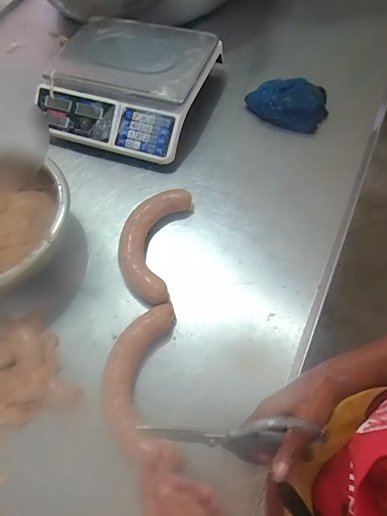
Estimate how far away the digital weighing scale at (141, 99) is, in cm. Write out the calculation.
Edge pixels: (47, 66), (193, 103)
Actual size ~ 32.8 cm
Apparent size = sqrt((193 - 47)**2 + (103 - 66)**2) = 151 px
Focal length ~ 360 px
Distance = focal length * actual size / apparent size = 360 * 32.8 / 151 = 78.2 cm
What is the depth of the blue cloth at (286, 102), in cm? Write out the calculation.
Edge pixels: (248, 93), (325, 119)
Actual size ~ 17.6 cm
Apparent size = sqrt((325 - 248)**2 + (119 - 93)**2) = 81 px
Distance = focal length * actual size / apparent size = 360 * 17.6 / 81 = 78.2 cm
